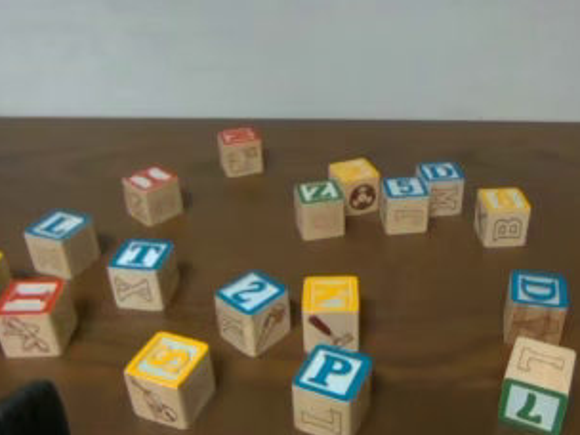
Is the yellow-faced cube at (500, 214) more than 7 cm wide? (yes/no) no
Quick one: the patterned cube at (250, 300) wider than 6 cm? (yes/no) no
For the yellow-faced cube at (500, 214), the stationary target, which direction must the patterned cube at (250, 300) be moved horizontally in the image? right
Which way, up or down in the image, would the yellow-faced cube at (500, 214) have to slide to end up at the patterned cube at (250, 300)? down
